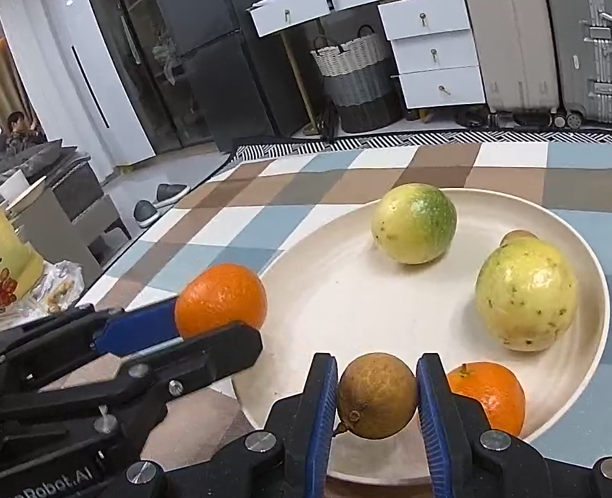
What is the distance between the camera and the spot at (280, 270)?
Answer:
It's 25.7 centimeters away.
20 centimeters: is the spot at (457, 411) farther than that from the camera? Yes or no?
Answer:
no
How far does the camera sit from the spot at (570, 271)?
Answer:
14.0 centimeters.
